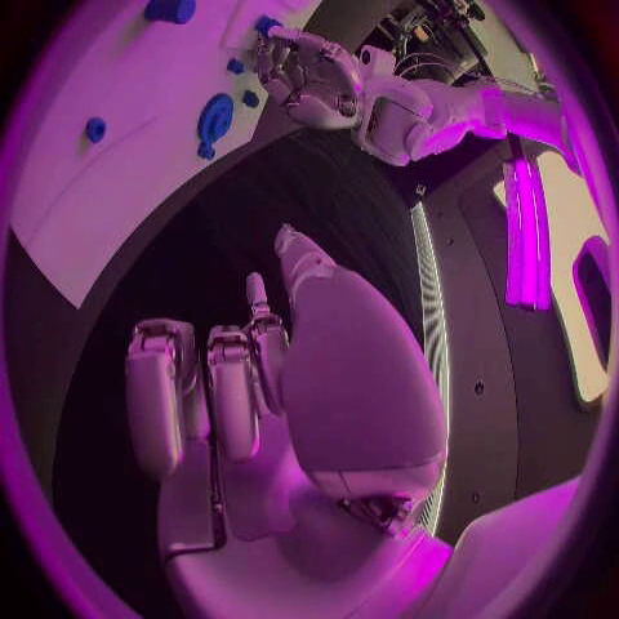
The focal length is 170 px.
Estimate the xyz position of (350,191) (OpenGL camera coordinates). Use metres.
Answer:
(0.385, 0.799, -1.322)

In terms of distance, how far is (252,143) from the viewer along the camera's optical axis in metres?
0.33

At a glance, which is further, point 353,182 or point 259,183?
point 353,182

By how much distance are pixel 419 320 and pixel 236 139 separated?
5.610 feet

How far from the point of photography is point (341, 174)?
52.14 inches

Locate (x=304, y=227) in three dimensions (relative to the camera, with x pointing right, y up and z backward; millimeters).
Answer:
(2, 359, -919)

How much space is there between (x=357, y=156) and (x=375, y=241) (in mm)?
1050

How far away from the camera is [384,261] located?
4.364 ft

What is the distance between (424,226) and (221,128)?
2591 millimetres

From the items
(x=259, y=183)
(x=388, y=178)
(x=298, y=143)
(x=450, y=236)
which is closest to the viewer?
(x=259, y=183)

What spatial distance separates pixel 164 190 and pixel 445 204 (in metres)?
2.76

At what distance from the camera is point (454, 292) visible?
131.1 centimetres

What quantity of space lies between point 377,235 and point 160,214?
4.917 feet

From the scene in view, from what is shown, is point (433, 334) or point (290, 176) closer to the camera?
point (290, 176)

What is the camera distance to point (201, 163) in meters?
0.21

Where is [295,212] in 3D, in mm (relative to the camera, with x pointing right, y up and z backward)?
(-48, 432, -911)

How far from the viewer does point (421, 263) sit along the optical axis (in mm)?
1772

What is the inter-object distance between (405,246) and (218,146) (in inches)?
76.87

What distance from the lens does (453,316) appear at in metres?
1.25

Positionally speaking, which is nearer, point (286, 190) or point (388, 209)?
point (286, 190)

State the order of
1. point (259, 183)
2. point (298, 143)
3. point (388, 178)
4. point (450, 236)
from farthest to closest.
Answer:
1. point (388, 178)
2. point (450, 236)
3. point (298, 143)
4. point (259, 183)

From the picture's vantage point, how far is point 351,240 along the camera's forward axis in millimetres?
1138

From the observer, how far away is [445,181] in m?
1.78
